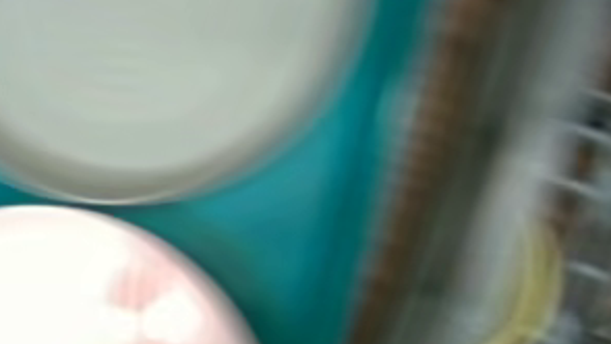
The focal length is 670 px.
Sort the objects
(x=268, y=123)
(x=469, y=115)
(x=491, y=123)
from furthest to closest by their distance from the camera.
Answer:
(x=268, y=123), (x=469, y=115), (x=491, y=123)

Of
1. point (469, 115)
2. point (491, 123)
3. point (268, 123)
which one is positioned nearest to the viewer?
point (491, 123)

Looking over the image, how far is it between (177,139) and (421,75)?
0.311 ft

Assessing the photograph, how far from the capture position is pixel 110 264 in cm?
25.5

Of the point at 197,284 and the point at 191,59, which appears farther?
the point at 191,59

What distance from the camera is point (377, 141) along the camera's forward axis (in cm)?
25.7

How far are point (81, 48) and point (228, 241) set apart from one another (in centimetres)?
10.0

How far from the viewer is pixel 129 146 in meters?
0.27

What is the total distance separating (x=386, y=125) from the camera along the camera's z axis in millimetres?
257

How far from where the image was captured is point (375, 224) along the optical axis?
0.26 m

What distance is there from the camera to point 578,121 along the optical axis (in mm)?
254

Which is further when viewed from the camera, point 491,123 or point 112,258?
point 112,258

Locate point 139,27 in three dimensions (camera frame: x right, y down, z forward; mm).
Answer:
(-68, -59, 271)

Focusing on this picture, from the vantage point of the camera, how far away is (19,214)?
0.814 feet

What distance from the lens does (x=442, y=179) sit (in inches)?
9.25

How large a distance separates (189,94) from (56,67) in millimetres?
58

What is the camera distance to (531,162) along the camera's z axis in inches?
6.63

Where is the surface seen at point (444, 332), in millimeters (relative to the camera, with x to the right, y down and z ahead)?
(36, 43, 187)

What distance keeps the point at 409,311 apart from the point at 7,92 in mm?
182

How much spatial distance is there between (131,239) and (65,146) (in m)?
0.05

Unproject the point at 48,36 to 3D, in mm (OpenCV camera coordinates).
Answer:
(-107, -57, 271)
